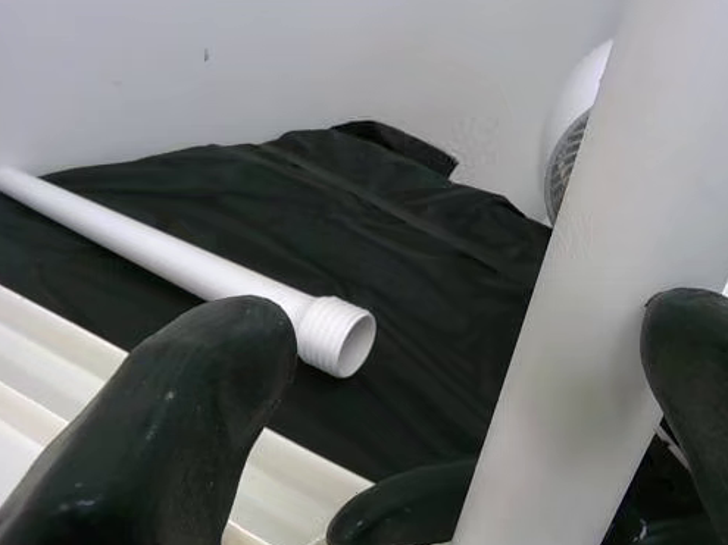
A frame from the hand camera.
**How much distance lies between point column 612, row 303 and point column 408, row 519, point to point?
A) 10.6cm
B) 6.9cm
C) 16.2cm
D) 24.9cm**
A) 10.6cm

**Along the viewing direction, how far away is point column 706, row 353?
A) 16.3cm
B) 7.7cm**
B) 7.7cm

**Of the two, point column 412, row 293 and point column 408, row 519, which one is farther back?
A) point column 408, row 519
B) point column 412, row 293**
B) point column 412, row 293

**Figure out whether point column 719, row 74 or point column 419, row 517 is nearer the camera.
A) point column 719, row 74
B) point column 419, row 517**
A) point column 719, row 74

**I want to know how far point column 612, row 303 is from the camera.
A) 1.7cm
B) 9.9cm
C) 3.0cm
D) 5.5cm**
B) 9.9cm

